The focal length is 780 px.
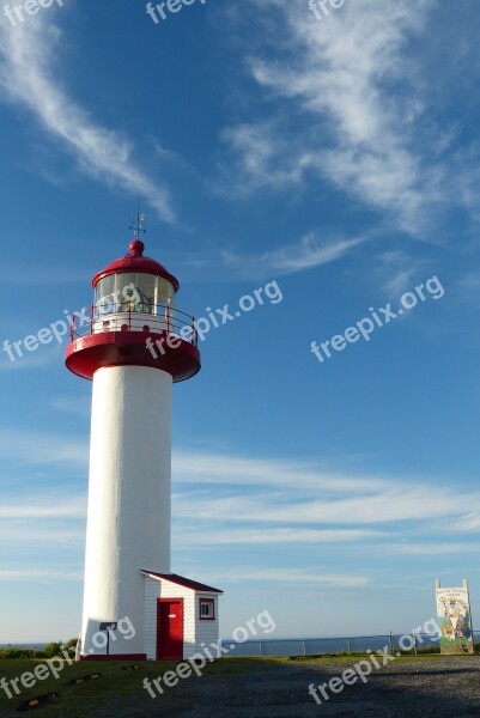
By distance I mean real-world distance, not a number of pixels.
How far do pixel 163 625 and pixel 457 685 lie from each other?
1322 cm

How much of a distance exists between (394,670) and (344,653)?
12078 millimetres

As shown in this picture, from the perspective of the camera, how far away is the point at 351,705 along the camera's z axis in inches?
525

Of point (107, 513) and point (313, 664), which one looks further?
point (107, 513)

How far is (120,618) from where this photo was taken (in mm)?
26656

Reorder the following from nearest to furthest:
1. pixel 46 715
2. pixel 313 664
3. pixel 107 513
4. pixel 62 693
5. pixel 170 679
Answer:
1. pixel 46 715
2. pixel 62 693
3. pixel 170 679
4. pixel 313 664
5. pixel 107 513

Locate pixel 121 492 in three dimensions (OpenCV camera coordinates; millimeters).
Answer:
(-4240, 4776, 27859)

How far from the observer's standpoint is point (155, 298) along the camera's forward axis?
3038 cm

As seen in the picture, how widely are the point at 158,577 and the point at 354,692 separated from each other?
513 inches

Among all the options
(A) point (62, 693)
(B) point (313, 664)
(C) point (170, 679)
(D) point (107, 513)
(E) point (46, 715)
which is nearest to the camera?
(E) point (46, 715)

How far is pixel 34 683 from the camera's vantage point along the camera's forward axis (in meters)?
17.4

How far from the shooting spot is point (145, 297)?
30297 millimetres

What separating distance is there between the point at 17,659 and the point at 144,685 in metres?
10.8

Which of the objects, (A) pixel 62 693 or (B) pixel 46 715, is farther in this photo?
(A) pixel 62 693

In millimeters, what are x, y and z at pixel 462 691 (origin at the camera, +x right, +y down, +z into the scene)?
(4222, 6299, 14766)

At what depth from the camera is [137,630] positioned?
2672 centimetres

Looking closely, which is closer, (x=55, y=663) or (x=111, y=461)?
(x=55, y=663)

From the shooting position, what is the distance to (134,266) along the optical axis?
29984 millimetres

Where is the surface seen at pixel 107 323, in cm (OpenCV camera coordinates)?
(-502, -133, 2941)

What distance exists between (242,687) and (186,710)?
349 centimetres

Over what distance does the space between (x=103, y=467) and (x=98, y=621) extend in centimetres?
533

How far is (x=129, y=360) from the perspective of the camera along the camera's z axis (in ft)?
95.3

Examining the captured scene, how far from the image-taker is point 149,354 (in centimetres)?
2894
